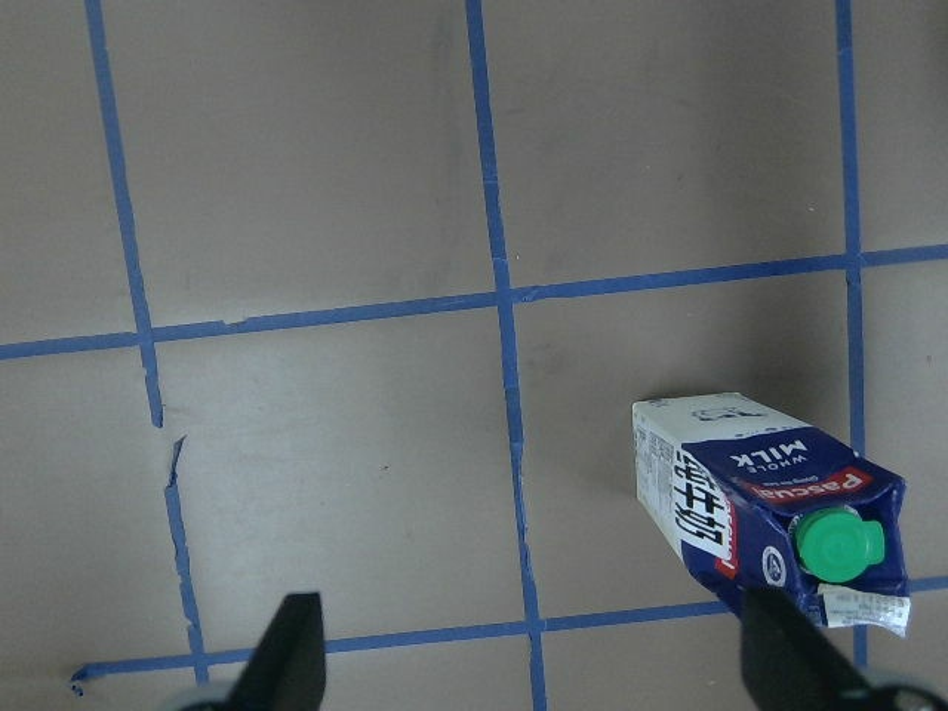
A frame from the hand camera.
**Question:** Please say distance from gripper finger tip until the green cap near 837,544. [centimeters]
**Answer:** 19 centimeters in a straight line.

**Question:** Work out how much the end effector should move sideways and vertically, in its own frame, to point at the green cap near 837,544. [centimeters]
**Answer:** Go 14 centimeters right and 4 centimeters down.

